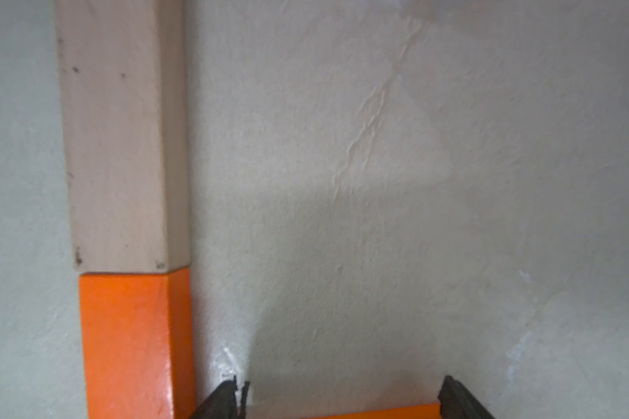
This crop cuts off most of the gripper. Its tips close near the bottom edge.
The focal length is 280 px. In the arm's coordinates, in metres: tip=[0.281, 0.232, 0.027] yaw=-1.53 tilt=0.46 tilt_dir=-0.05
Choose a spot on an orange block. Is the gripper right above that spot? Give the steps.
Orange block: pixel (135, 308)
Spot straight below the gripper: (340, 388)
Error right in the image ≈ -0.066 m
Error up in the image ≈ 0.031 m
Image right, in the arm's axes = (cos(yaw), sin(yaw)) = (cos(-1.53), sin(-1.53)) = (0.041, -0.999)
Image up, in the arm's axes = (-sin(yaw), cos(yaw)) = (0.999, 0.041)
Move = error right × image right + error up × image up = -0.066 × (0.041, -0.999) + 0.031 × (0.999, 0.041) = (0.028, 0.067) m
New position = tip + move = (0.281, 0.232) + (0.028, 0.067) = (0.309, 0.299) m
Distance to move = √(0.028² + 0.067²) = 0.073 m
Lined up (within 0.02 m)? 0.073 ≥ 0.02, so no
